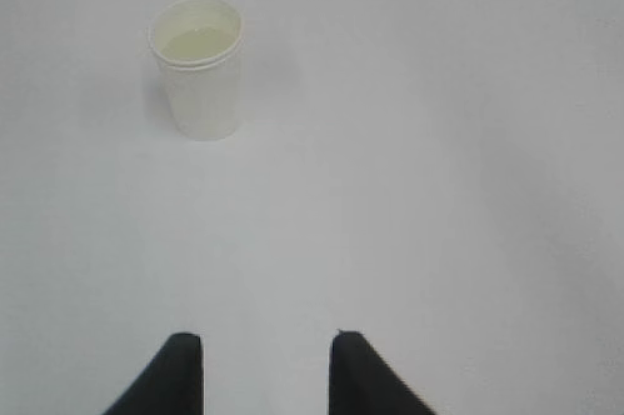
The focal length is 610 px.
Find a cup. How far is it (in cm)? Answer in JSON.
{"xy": [195, 36], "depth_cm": 42.8}
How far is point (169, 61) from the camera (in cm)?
39.0
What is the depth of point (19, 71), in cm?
51.6
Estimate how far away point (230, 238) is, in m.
0.40
